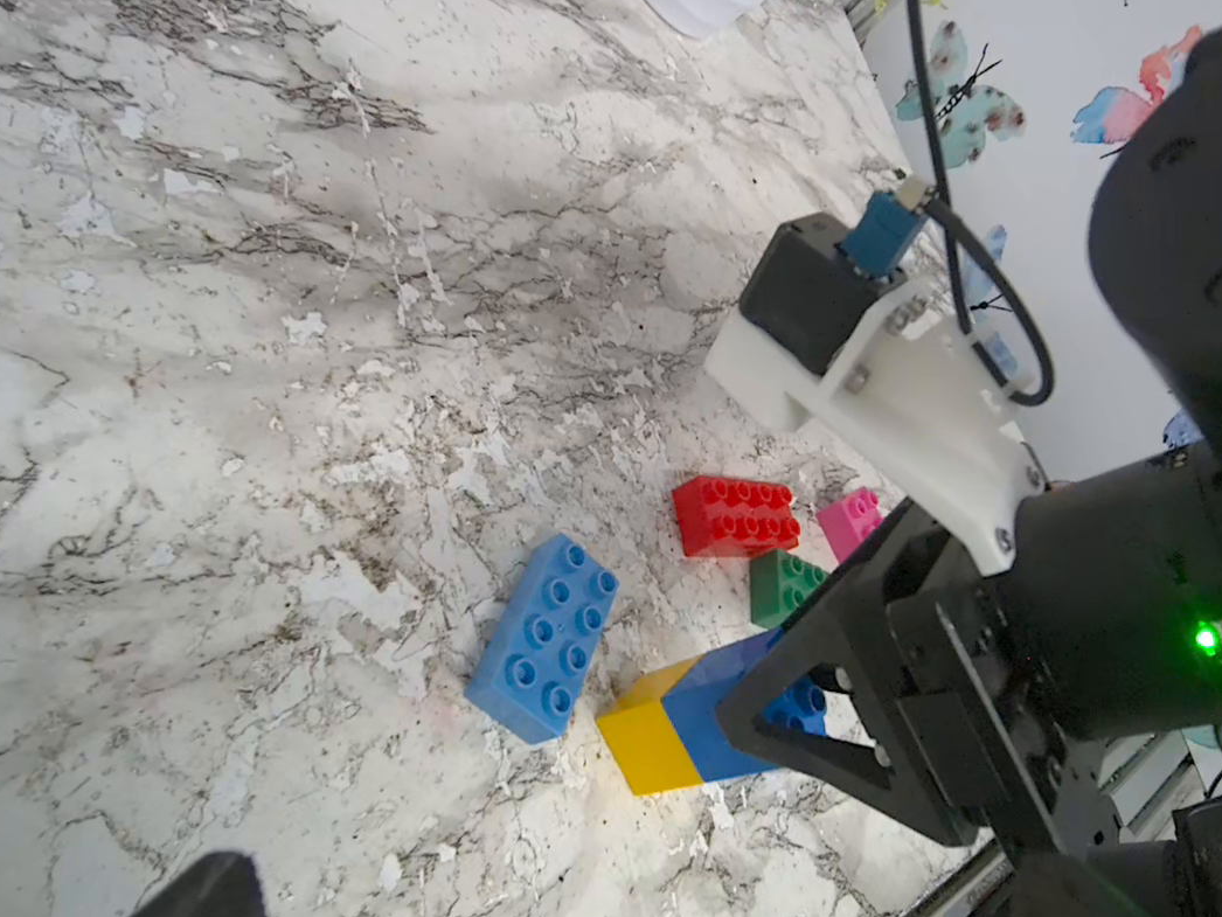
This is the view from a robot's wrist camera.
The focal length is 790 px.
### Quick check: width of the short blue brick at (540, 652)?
1.4 in

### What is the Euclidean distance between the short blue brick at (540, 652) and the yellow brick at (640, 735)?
1.9 in

